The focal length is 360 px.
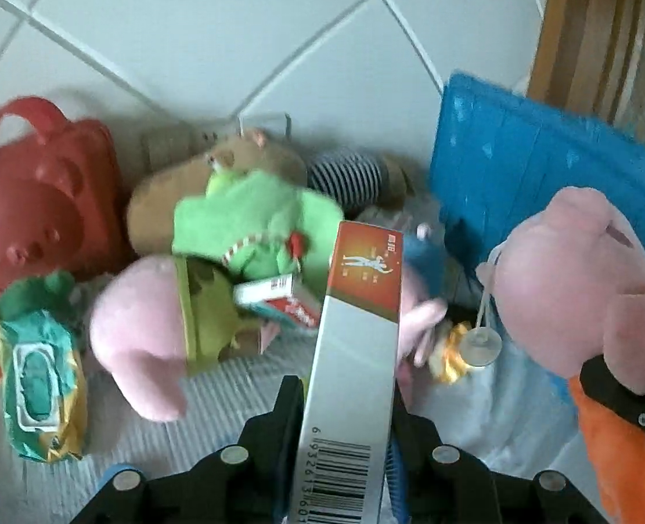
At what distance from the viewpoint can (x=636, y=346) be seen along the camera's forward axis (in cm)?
8.3

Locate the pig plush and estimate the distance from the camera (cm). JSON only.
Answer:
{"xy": [593, 275], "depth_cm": 11.0}

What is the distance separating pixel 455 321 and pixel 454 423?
13.8 centimetres

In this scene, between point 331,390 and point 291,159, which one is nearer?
point 331,390

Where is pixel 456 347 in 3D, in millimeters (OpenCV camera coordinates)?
(155, 97, 382)

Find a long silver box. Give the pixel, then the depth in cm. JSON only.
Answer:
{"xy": [344, 450], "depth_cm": 7.9}

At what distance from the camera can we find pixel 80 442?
0.274 meters

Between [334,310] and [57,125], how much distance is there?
0.486 metres

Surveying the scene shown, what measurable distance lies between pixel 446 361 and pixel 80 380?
0.405 metres

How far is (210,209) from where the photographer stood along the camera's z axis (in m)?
0.329

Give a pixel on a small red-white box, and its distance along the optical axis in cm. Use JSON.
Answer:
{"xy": [278, 302], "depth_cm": 34.3}

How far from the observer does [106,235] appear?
43.1cm

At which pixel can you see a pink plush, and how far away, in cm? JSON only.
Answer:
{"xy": [133, 344], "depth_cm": 29.1}

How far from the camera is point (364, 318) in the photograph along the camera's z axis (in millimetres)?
99

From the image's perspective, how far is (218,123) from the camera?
55.8 cm

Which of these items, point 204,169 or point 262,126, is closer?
point 204,169

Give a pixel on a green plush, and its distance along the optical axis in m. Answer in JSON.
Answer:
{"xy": [250, 217], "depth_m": 0.339}

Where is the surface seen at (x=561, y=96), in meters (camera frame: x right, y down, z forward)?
(0.597, -0.443, 0.686)

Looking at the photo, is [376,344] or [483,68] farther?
[483,68]

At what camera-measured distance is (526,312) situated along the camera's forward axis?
0.130m

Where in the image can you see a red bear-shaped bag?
[28,206]

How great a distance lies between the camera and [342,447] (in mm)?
79

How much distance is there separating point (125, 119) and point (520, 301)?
0.584 metres
